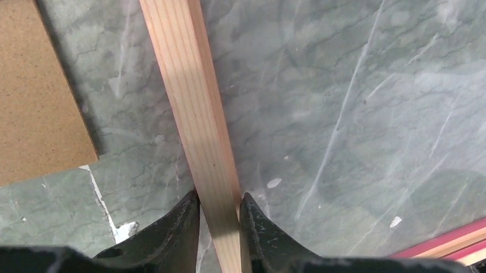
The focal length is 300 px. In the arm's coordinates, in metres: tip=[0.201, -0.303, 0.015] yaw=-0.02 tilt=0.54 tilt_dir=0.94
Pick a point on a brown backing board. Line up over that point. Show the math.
Brown backing board: pixel (13, 135)
Where the gripper would land: (220, 197)
Offset right in the picture ≈ -0.078 m
Offset up in the picture ≈ 0.040 m
Picture right, in the arm's axes = (cos(yaw), sin(yaw)) = (cos(-0.02), sin(-0.02)) = (1.000, -0.020)
Picture up, in the arm's axes = (-sin(yaw), cos(yaw)) = (0.020, 1.000)
Move = offset right · picture right + offset up · picture up = -0.078 · (1.000, -0.020) + 0.040 · (0.020, 1.000) = (-0.077, 0.042) m
Goal = tip + move = (0.201, -0.303) + (-0.077, 0.042) = (0.124, -0.261) m
Length of the move = √((-0.077)² + 0.042²) = 0.088 m
Already lined up (within 0.02 m)? 0.088 ≥ 0.02, so no
